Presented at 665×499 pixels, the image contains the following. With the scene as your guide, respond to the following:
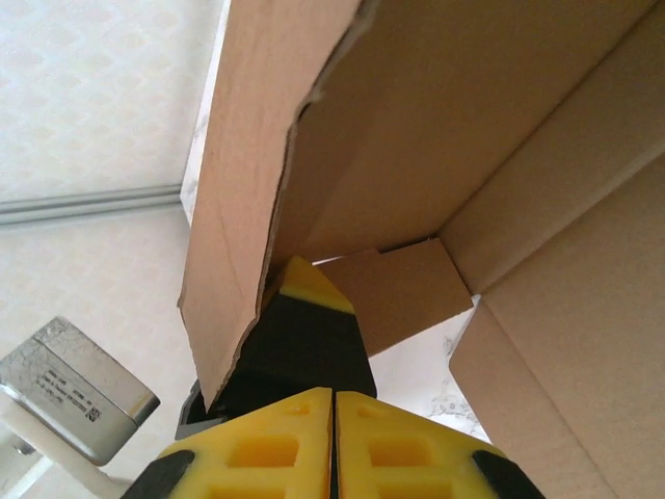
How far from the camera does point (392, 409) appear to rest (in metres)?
0.080

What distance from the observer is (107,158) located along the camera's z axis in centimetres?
65.2

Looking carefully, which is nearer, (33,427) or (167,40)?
(33,427)

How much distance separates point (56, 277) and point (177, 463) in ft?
2.412

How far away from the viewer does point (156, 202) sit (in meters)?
0.775

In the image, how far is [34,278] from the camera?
2.120 ft

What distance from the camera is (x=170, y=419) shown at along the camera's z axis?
638mm

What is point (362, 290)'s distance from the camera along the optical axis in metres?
0.193

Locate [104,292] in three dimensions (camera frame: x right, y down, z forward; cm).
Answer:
(-38.2, 6.7, 68.2)

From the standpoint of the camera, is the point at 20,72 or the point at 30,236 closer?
the point at 20,72

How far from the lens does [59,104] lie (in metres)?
0.521

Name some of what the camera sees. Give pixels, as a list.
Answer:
- paper box (468, 125)

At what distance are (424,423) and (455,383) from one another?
22.1 centimetres

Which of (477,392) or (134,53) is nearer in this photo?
(477,392)

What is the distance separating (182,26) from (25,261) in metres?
0.452

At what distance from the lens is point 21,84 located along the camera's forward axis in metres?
0.476

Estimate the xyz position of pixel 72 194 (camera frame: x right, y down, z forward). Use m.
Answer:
(-0.448, -0.100, 0.699)

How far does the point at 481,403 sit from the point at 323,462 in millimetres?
216
